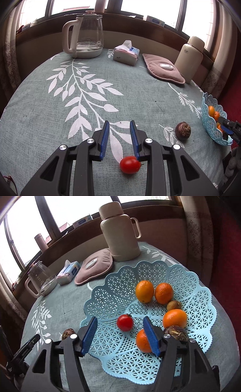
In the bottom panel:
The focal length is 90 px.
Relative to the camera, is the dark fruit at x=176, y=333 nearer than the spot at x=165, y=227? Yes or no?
Yes.

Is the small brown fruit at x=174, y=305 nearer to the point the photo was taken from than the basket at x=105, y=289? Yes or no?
Yes.

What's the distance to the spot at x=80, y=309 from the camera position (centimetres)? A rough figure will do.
24 centimetres.

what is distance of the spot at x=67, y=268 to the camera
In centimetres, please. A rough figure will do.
40 centimetres.

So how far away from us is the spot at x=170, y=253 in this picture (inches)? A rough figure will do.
25 inches.

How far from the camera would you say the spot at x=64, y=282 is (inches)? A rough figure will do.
15 inches.

